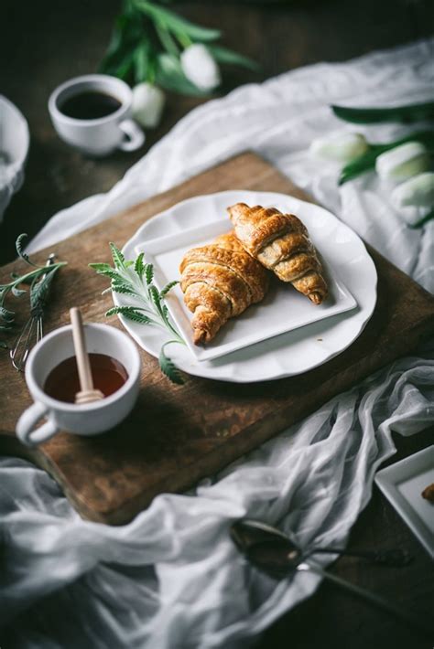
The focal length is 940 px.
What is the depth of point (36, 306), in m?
0.853
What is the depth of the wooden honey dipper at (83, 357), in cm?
75.5
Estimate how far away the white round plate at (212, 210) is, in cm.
85.2
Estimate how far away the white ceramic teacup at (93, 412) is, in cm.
76.0
